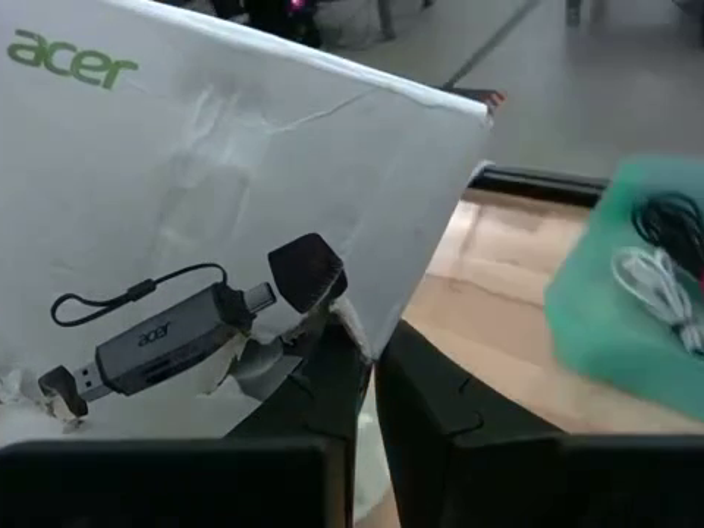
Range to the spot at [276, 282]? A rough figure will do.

The camera is separated from the spot at [276, 282] by 10 centimetres.

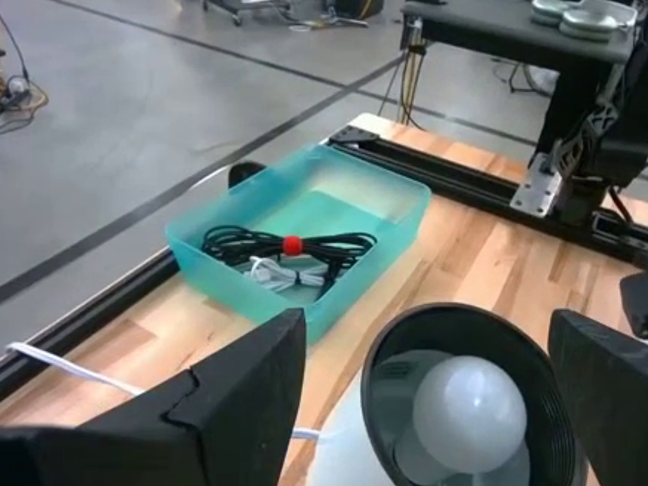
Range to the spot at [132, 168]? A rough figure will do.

The camera is separated from the spot at [132, 168] by 231 centimetres.

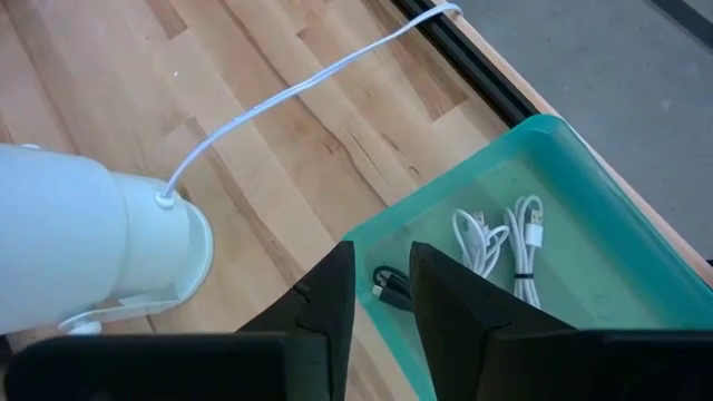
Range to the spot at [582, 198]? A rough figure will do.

The camera is separated from the spot at [582, 198] by 28 centimetres.

